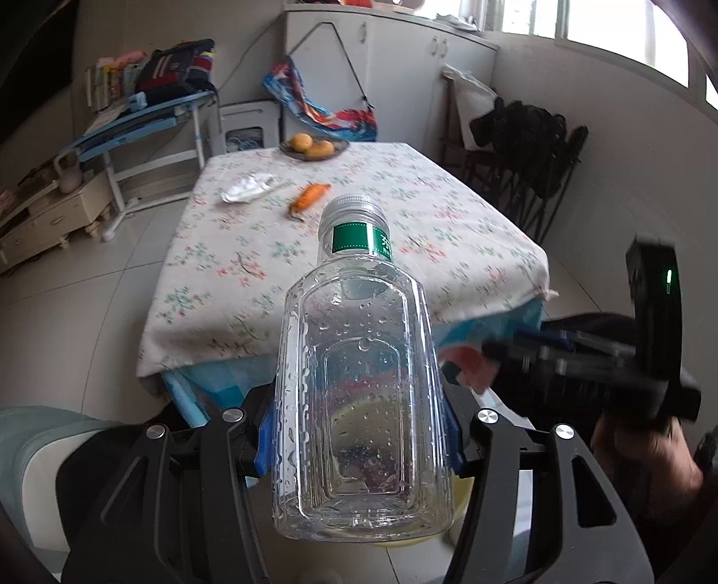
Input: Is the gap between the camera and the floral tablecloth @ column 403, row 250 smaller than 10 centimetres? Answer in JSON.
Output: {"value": false}
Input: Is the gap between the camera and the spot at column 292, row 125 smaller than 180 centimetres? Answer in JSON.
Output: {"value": true}
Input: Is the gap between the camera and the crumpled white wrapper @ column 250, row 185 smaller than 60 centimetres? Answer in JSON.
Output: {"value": true}
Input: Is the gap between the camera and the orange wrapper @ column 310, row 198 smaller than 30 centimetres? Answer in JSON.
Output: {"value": false}
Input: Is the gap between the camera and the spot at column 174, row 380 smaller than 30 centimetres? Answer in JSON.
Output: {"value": true}
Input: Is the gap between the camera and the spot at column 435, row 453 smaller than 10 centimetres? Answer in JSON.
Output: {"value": true}
